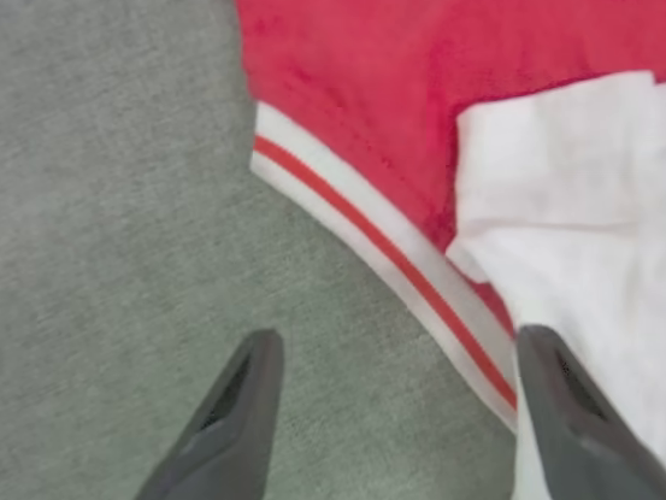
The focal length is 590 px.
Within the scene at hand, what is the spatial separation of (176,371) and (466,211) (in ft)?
0.29

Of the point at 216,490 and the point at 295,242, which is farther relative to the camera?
the point at 295,242

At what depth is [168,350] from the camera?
0.548 feet

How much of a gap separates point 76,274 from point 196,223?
0.04 metres

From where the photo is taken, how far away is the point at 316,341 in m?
0.16

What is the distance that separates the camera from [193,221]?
0.561 ft

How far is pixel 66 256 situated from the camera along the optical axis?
0.17m

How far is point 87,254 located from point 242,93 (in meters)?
0.06

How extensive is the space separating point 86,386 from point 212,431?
10.0 centimetres

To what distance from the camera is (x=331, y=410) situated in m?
0.16

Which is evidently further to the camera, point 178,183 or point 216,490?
point 178,183

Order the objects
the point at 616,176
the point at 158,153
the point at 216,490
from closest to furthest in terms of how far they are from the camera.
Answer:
the point at 216,490
the point at 616,176
the point at 158,153

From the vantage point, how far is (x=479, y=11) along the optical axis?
0.15 metres

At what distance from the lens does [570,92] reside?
0.489 ft

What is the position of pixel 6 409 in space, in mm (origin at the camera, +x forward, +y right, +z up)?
(171, -90, -44)

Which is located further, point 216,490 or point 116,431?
point 116,431

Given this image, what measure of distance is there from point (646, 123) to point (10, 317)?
181 mm

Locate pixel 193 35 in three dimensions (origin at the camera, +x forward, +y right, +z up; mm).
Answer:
(179, -41, 63)

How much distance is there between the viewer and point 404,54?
0.481 ft

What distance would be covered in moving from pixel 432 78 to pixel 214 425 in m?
0.10

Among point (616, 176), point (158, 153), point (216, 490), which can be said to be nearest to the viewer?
point (216, 490)

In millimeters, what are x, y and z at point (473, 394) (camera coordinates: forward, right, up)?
(156, 38, -39)

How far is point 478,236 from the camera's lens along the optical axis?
13.8 cm
